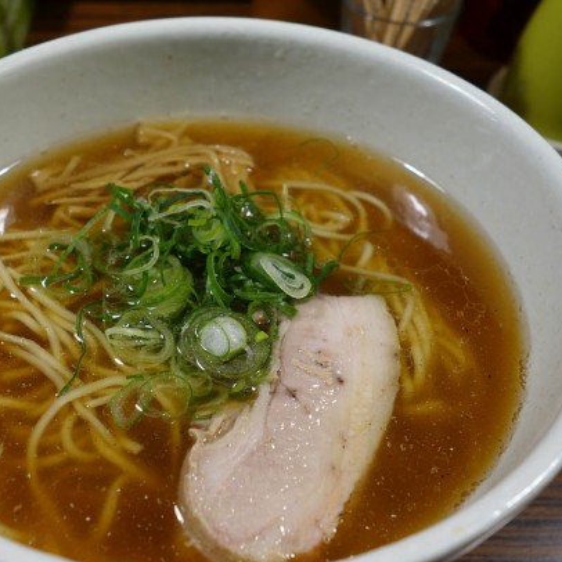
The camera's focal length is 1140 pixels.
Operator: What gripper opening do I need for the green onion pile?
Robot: 0.064 m
